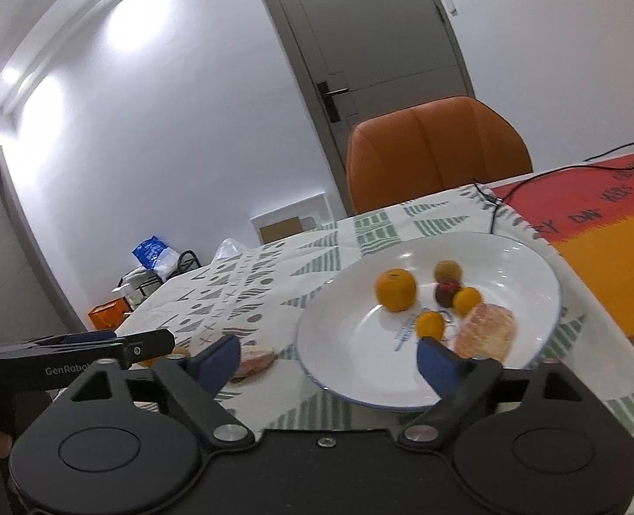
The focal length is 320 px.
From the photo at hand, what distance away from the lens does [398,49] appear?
4.505ft

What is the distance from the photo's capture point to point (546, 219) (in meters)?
0.326

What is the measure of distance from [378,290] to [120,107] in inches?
83.37

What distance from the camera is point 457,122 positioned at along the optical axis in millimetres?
713

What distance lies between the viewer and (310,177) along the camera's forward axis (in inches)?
67.45

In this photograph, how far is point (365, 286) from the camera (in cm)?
30.2

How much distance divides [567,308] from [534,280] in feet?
0.121

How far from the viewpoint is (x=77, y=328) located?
2136 millimetres

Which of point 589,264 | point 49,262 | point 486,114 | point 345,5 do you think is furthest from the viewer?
point 49,262

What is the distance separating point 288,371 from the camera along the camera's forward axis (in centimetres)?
26.3

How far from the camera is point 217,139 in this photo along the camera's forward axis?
5.497 ft

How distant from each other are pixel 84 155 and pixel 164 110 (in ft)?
2.507

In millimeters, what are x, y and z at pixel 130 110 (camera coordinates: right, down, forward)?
(-1169, -918, 1631)

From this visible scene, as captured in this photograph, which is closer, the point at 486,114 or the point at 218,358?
the point at 218,358

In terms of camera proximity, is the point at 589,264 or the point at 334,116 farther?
the point at 334,116

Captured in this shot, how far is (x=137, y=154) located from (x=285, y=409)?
6.679ft

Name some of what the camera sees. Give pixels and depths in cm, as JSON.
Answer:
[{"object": "white plate", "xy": [361, 344], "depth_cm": 25.6}, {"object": "brownish fruit", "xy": [448, 271], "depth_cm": 26.7}]

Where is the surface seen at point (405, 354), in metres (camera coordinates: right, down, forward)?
(0.065, 0.072, 0.227)
